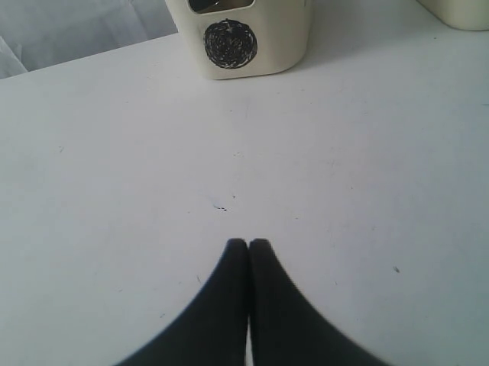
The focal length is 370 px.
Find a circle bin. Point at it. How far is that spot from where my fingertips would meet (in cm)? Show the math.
Where the fingertips would meet: pixel (248, 266), depth ≈ 12.0 cm
Circle bin: pixel (237, 38), depth ≈ 45.1 cm
Ahead = object depth - fingertip depth = 45.1 - 12.0 = 33.1 cm
Right of the fingertips ≈ -0.9 cm
Down from the fingertips ≈ -18.5 cm
Straight-line distance = √(ahead² + right² + down²) = √(33.1² + (-0.9)² + (-18.5)²) = 37.9 cm
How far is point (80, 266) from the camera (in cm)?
31.5
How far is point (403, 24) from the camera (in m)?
0.502
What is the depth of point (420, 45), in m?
0.455
